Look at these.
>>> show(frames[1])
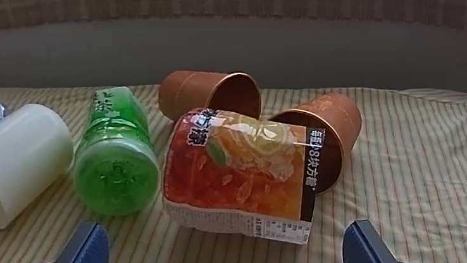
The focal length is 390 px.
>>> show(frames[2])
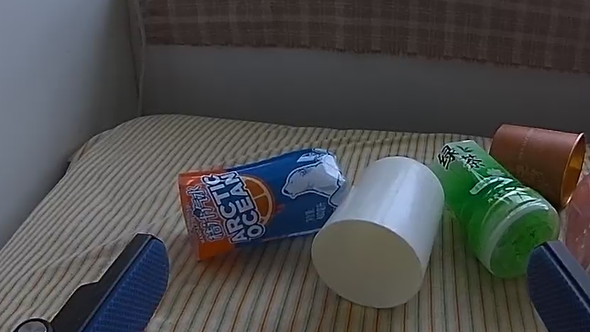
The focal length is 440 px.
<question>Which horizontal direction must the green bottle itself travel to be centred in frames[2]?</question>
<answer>left</answer>
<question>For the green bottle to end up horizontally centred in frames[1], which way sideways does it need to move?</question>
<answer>right</answer>
